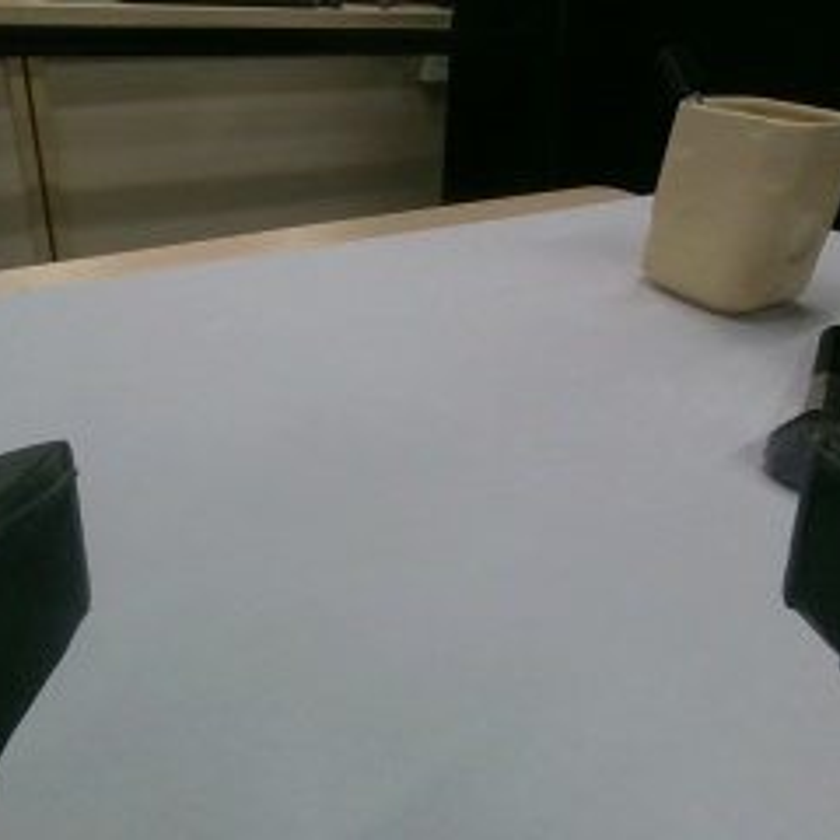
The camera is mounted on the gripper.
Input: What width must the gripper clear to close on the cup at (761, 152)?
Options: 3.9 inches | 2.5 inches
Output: 3.9 inches
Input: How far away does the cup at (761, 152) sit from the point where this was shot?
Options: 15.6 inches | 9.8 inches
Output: 15.6 inches
